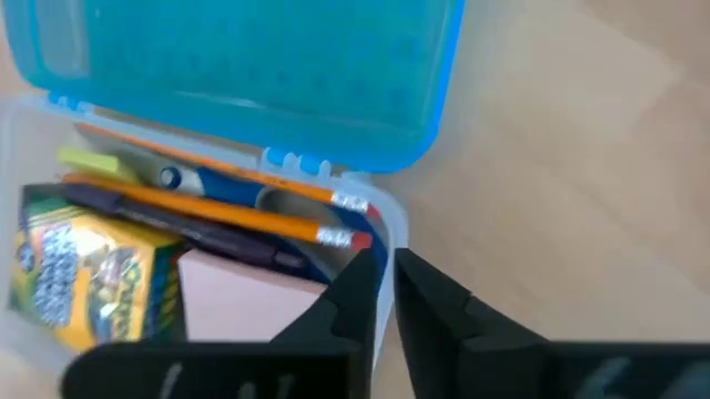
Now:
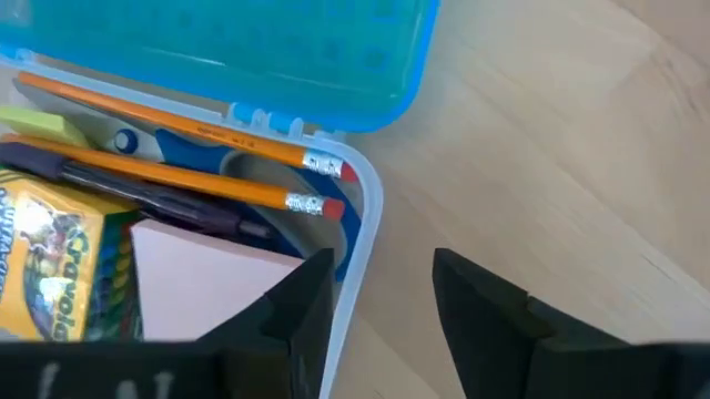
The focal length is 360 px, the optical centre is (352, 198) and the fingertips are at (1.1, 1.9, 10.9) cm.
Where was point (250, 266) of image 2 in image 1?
[283, 295]
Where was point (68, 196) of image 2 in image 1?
[123, 230]
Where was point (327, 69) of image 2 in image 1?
[353, 108]
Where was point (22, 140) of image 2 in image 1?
[83, 179]
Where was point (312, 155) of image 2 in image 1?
[339, 194]
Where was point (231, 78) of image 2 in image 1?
[265, 120]
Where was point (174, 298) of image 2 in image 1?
[218, 325]
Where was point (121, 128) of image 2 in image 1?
[166, 165]
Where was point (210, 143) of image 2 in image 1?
[246, 180]
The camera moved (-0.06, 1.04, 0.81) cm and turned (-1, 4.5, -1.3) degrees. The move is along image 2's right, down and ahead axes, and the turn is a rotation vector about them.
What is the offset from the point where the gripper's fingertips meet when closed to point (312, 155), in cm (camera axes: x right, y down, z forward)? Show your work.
In image 1: (339, 194)
Lens distortion: small
Corrected for the turn = (339, 194) rotated by (1, -4.5, 1.3) degrees = (311, 187)
Shift in y = 187 - 155 = 32 px
Pixels from centre = 187 - 198 = -11 px
Depth = (focal length × move down - pixels from centre × move ahead) / shift = (360 × 1.04 - (-11) × 0.81) / 32 = (374.4 - (-8.91)) / 32 = 383.31 / 32 = 12.0 cm
Right of the camera = (x - centre x) × depth / focal length = (312 - 352) × 12.0 / 360 = -1.3 cm
Down from the camera = (y - centre y) × depth / focal length = (155 - 198) × 12.0 / 360 = -1.4 cm
Offset = (right, down, depth) - fingertips = (-1.3, -1.4, 12.0) - (1.1, 1.9, 10.9) = (-2.4, -3.3, 1.1) cm
Between the fingers? no
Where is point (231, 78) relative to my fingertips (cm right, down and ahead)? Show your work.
In image 1: (265, 120)
Lens distortion: small
Corrected for the turn = (265, 120) rotated by (1, -4.5, 1.3) degrees = (236, 109)
Shift in y = 109 - 78 = 31 px
Pixels from centre = 109 - 198 = -89 px
Depth = (focal length × move down - pixels from centre × move ahead) / shift = (360 × 1.04 - (-89) × 0.81) / 31 = (374.4 - (-72.09)) / 31 = 446.49 / 31 = 14.4 cm
Right of the camera = (x - centre x) × depth / focal length = (231 - 352) × 14.4 / 360 = -4.8 cm
Down from the camera = (y - centre y) × depth / focal length = (78 - 198) × 14.4 / 360 = -4.8 cm
Offset = (right, down, depth) - fingertips = (-4.8, -4.8, 14.4) - (1.1, 1.9, 10.9) = (-5.9, -6.7, 3.5) cm
Between the fingers? no
